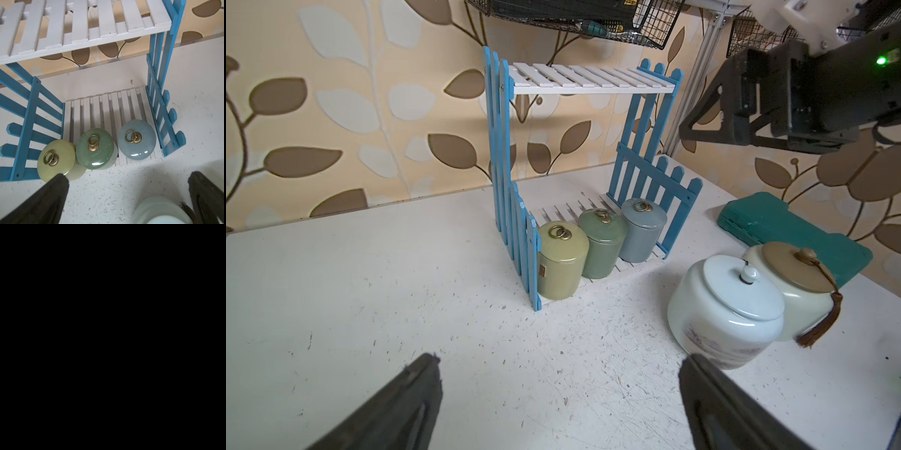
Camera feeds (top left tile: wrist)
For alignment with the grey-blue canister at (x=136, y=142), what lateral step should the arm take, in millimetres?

right 20 mm

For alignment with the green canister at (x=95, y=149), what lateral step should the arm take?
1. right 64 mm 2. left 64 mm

2.

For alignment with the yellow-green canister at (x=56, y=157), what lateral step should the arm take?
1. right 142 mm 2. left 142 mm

2.

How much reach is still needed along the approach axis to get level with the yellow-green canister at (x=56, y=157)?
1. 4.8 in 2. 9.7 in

1.

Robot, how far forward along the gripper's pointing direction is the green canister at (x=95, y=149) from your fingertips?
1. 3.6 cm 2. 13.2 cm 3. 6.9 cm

2.

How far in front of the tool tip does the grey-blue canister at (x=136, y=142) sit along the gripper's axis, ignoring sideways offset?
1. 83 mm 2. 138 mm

2.

